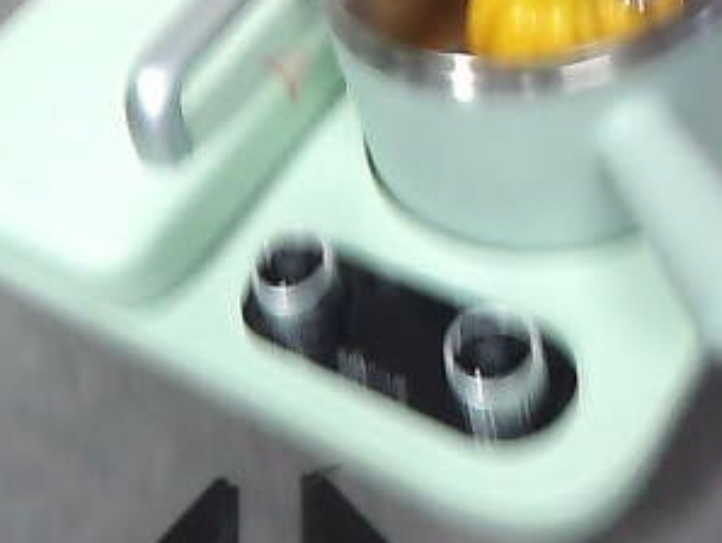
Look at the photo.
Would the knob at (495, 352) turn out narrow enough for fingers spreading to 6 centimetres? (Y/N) Y.
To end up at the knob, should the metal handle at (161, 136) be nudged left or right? right
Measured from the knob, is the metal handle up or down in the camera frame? up
